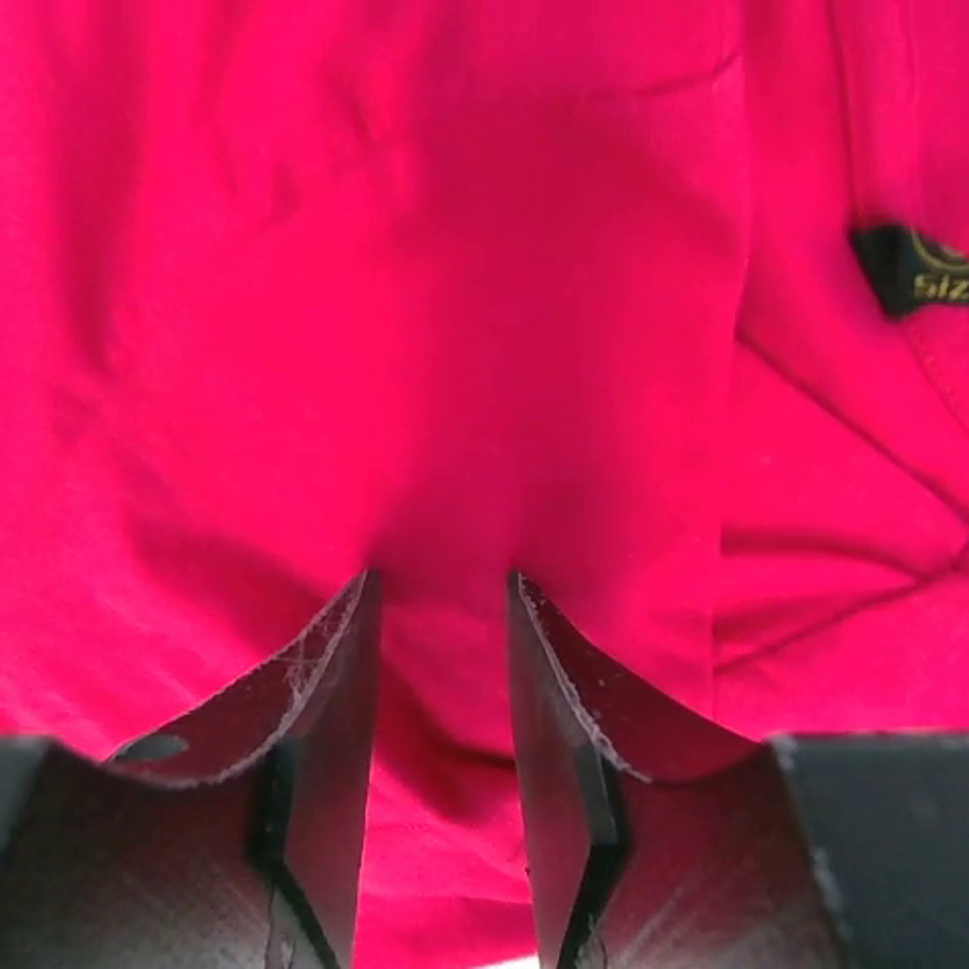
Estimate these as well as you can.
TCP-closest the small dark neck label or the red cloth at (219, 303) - The red cloth.
